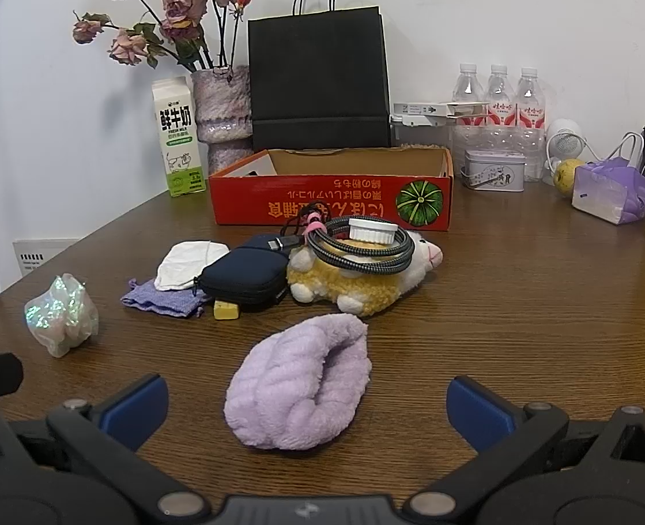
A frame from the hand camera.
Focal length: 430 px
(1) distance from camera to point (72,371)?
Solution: About 0.296 m
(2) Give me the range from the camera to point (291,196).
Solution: About 0.554 m
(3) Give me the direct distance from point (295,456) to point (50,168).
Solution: About 1.197 m
